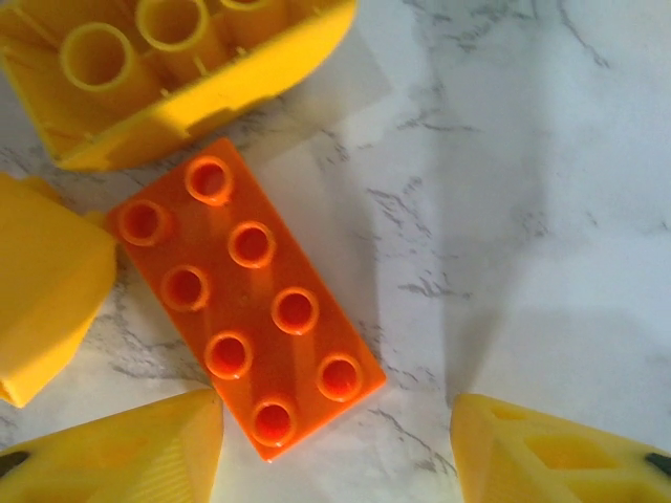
Operator: Could you tell me the width of the lego at pixel <287, 362>? Measure in mm. Number only.
Robot: 30
Operator: the depth at the lego at pixel <287, 362>? Measure in mm. Number only.
Robot: 85
Operator: How long is the lego at pixel <287, 362> from one end to the other? Measure in mm. Number only.
Robot: 61
